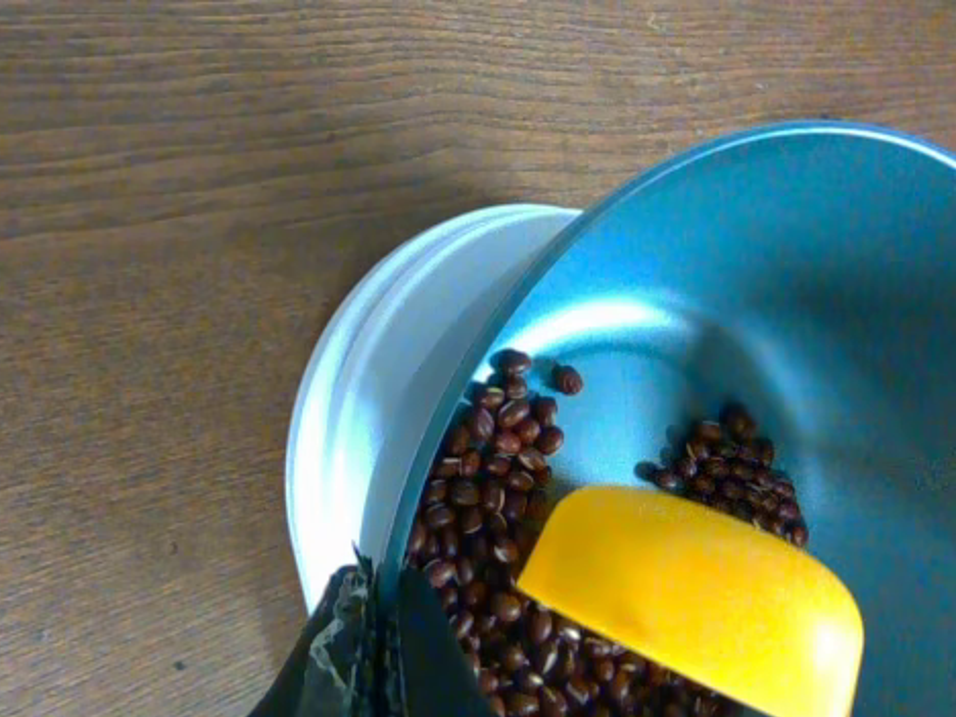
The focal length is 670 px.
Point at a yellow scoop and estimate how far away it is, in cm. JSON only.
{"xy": [689, 585], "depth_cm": 12.1}
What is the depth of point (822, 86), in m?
0.283
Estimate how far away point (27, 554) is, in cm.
15.7
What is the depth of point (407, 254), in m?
0.175
